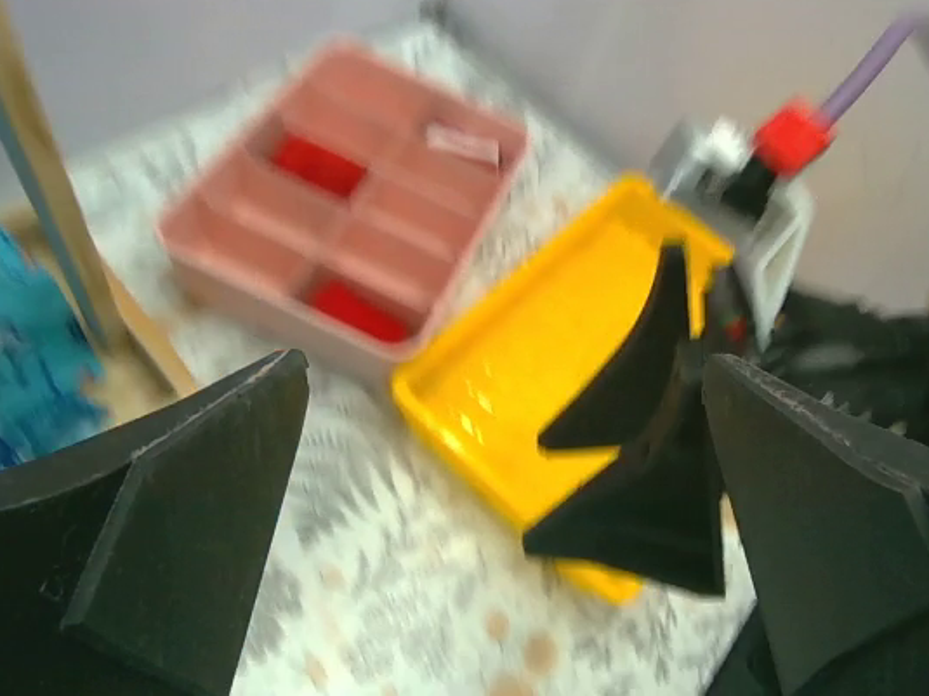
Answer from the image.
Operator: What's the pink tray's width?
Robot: approx. 23.5 centimetres
